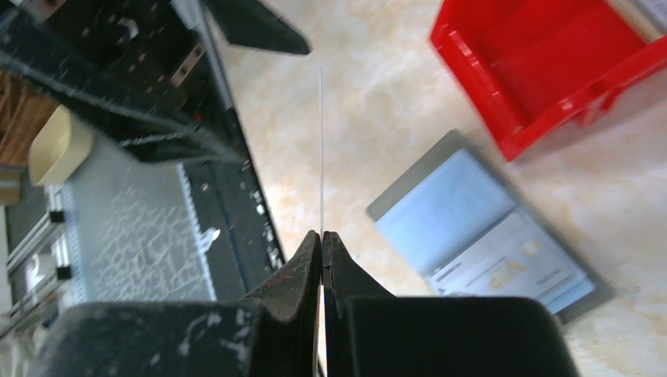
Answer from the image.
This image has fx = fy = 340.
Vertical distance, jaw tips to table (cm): 17
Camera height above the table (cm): 29
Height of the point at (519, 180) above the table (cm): 0
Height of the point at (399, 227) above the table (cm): 3
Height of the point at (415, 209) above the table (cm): 3
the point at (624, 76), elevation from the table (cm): 8
